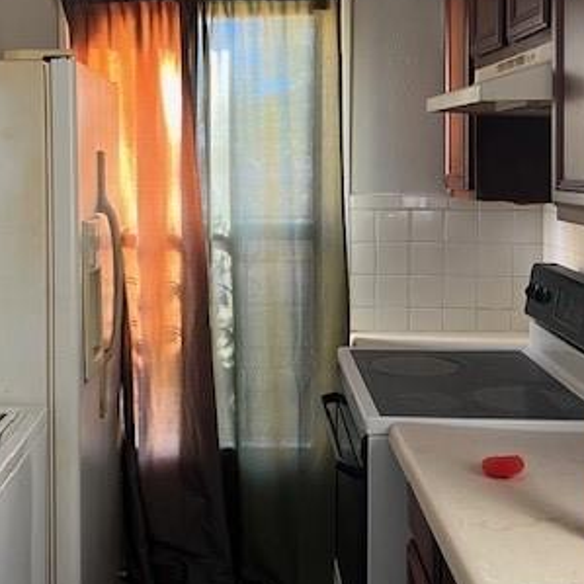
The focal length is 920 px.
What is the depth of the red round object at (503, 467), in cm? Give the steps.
Edges: (481, 467), (524, 467)
Physical size ≈ 7.9 cm
Size in the image = 524 − 481 = 43 px
Depth = focal length × physical size ÷ size in the image = 920 × 7.9 ÷ 43 = 169.0 cm
